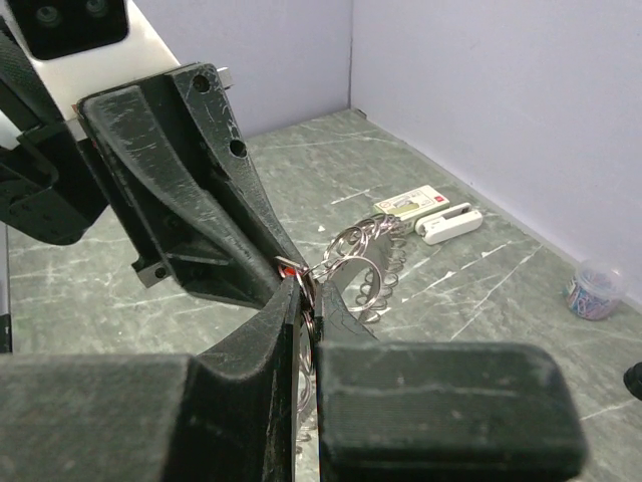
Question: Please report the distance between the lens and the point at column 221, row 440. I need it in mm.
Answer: about 40 millimetres

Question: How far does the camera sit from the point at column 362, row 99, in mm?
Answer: about 912 millimetres

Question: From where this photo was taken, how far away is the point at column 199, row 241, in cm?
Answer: about 16.9 centimetres

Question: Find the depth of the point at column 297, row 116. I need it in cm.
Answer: about 90.4 centimetres

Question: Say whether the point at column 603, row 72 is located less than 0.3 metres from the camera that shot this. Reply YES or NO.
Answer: NO

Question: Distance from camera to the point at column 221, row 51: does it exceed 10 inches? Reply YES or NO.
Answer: YES

